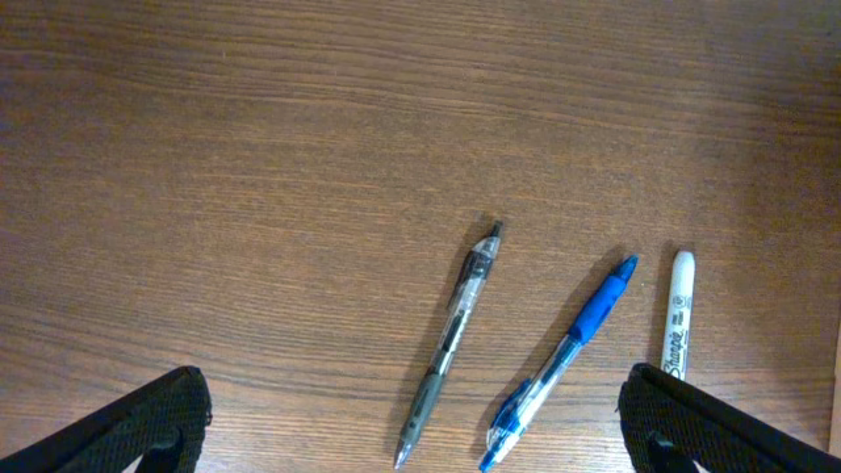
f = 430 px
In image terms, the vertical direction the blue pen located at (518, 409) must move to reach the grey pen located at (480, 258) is up.
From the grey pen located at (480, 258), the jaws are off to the left as seen in the photo.
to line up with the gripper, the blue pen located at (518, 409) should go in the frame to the left.
